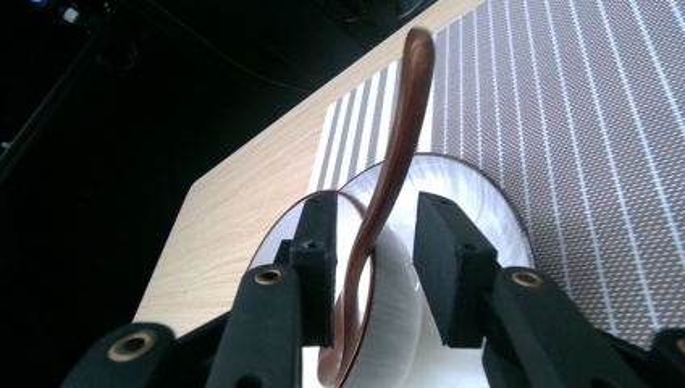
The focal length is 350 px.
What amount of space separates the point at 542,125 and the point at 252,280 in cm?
19.1

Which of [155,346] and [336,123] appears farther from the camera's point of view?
[336,123]

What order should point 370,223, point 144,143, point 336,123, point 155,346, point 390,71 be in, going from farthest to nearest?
point 144,143 > point 336,123 > point 390,71 > point 370,223 > point 155,346

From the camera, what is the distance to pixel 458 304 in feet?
0.250

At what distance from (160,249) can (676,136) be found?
4.507ft

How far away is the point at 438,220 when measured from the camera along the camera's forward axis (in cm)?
8.8

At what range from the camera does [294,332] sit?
5.6 cm

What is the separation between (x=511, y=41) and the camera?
24.4 cm

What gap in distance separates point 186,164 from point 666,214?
143.5 cm

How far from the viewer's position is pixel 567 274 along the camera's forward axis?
6.05 inches

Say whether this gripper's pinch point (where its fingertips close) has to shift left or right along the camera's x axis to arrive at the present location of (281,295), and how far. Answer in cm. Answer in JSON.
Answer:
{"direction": "left", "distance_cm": 2.0}

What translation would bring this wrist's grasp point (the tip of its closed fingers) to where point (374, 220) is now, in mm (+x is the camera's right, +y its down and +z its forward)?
(1, 2, -6)

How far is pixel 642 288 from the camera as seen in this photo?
133 millimetres

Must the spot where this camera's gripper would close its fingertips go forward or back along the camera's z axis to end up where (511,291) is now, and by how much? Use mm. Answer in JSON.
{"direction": "back", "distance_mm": 48}

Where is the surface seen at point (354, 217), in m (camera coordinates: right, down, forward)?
(0.006, 0.011, 0.167)

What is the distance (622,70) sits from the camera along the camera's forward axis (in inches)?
6.93

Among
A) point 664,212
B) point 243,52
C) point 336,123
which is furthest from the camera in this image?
point 243,52

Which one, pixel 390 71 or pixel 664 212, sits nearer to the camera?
pixel 664 212

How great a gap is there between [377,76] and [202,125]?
1242 mm

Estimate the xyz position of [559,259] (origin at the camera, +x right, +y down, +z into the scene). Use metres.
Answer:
(0.099, 0.030, 0.159)

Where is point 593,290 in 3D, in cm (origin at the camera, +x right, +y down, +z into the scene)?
(10.4, 4.0, 14.4)

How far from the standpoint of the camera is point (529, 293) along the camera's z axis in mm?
64

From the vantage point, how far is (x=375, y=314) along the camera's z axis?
0.424 feet

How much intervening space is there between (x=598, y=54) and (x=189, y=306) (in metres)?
0.498

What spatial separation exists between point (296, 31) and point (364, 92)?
4.119 feet

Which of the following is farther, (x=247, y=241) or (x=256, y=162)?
(x=256, y=162)

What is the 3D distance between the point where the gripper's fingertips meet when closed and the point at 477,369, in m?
0.099
